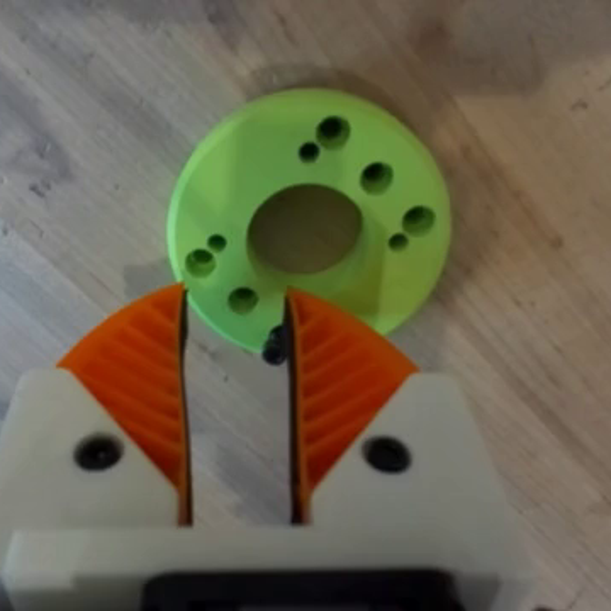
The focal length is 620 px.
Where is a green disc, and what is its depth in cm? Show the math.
Location: (308, 136)
Endpoints: (169, 235), (446, 195)
Size in the image = √((446 − 169)² + (235 − 195)²) = 280 px
True size ≈ 8.6 cm
Distance = focal length × true size / size in the image = 620 × 8.6 / 280 = 19.0 cm
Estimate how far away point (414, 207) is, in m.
0.194
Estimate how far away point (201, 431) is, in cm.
25.2
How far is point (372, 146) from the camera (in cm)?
18.3
